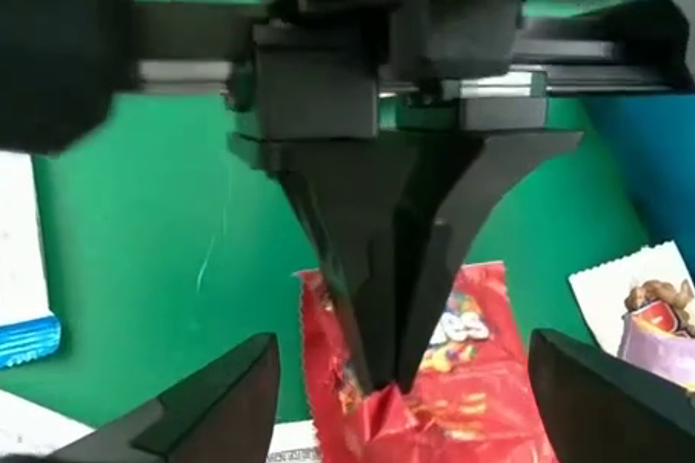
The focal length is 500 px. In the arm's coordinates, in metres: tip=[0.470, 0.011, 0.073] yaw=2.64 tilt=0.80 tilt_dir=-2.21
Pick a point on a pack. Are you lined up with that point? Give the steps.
Pack: pixel (480, 383)
Going straight down, the gripper lands at: (380, 384)
Gap right in the image ≈ 0.035 m
Gap up in the image ≈ 0.005 m
Image right, in the arm's axes = (cos(yaw), sin(yaw)) = (cos(2.64), sin(2.64)) = (-0.877, 0.481)
Image up, in the arm's axes = (-sin(yaw), cos(yaw)) = (-0.481, -0.877)
Move = gap right × image right + gap up × image up = 0.035 × (-0.877, 0.481) + 0.005 × (-0.481, -0.877) = (-0.033, 0.012) m
Goal = tip + move = (0.470, 0.011) + (-0.033, 0.012) = (0.437, 0.023) m
Length of the move = √((-0.033)² + 0.012²) = 0.035 m
Lined up (within 0.02 m)? 0.035 ≥ 0.02, so no
